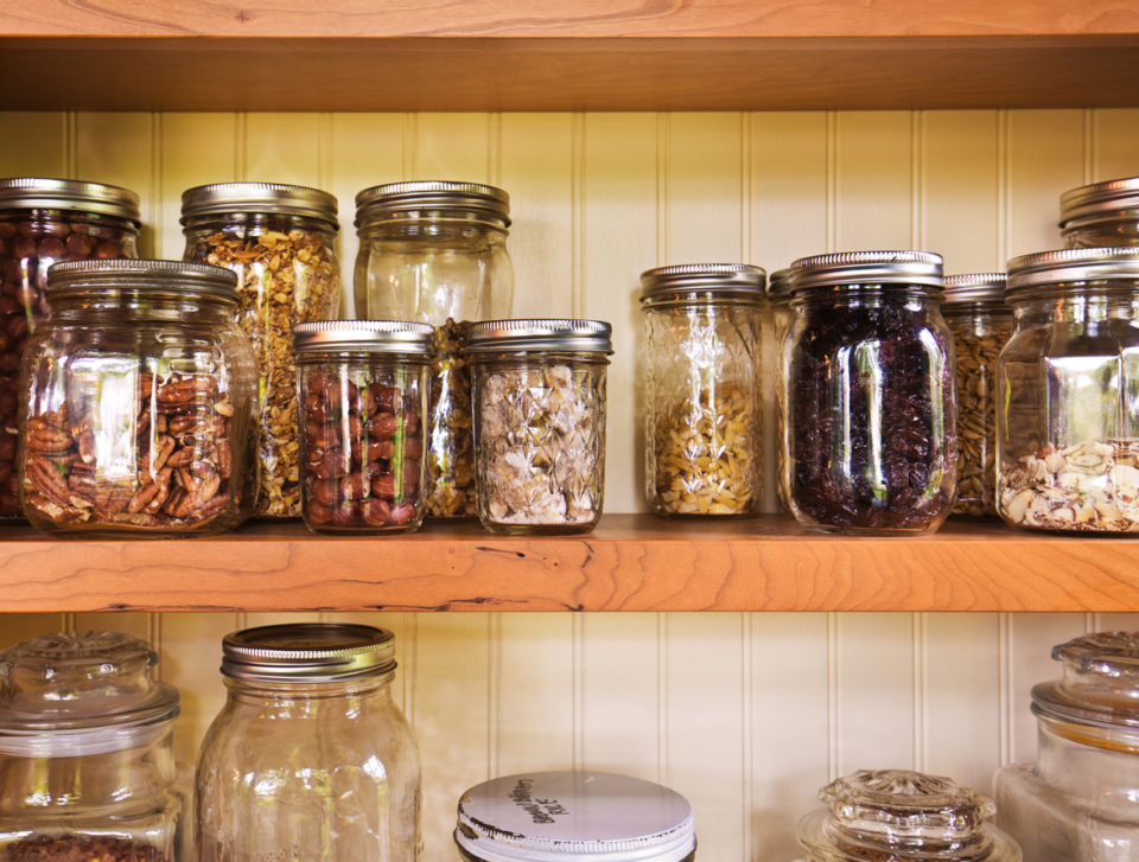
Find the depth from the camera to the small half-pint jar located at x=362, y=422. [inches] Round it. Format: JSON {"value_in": 26}
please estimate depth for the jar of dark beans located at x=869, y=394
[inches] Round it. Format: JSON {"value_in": 26}
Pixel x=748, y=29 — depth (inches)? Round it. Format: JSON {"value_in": 25}
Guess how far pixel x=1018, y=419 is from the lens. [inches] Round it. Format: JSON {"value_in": 27}
